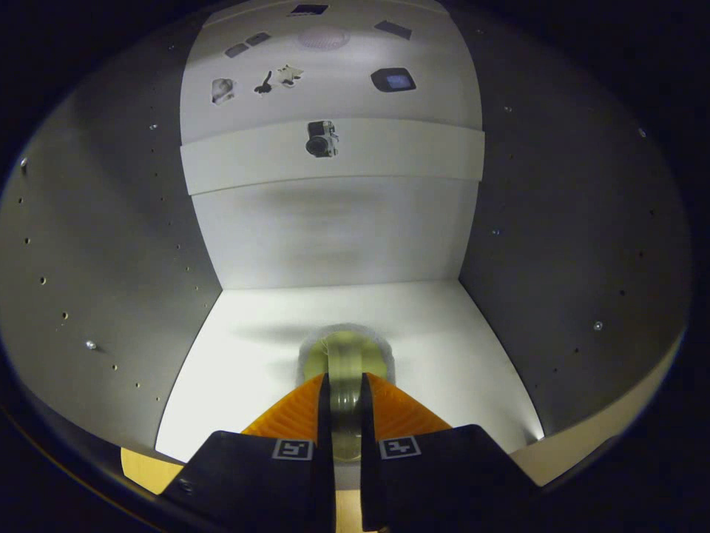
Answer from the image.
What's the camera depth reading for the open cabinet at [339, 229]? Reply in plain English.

Looks like 0.273 m.

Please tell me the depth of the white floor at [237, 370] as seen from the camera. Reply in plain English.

Close to 0.190 m.

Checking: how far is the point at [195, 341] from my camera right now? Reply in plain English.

Approximately 0.216 m.

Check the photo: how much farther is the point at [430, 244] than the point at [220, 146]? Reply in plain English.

0.095 m behind.

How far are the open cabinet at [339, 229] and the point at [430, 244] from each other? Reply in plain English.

0.114 m

